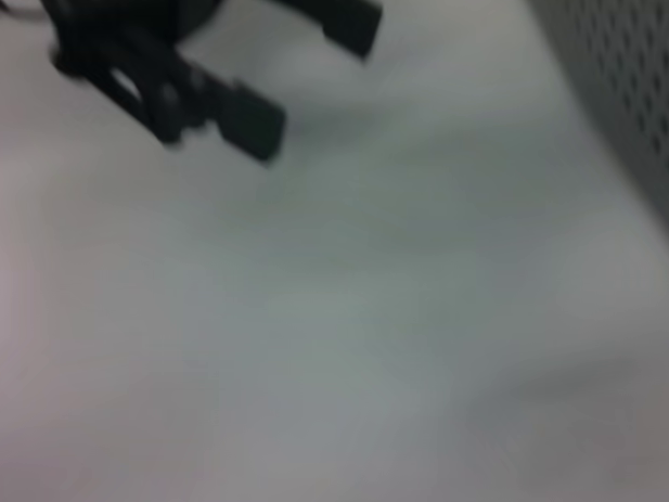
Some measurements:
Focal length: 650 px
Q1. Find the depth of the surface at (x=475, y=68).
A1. About 12.1 inches.

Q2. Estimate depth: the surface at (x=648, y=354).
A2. Roughly 9.5 inches from the viewpoint.

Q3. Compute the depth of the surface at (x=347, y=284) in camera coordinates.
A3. Around 10.8 inches.

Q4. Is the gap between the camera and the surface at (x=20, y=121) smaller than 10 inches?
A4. No.

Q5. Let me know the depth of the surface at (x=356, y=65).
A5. It's 12.6 inches away.

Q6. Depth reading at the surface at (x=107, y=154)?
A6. The surface at (x=107, y=154) sits about 12.8 inches away.

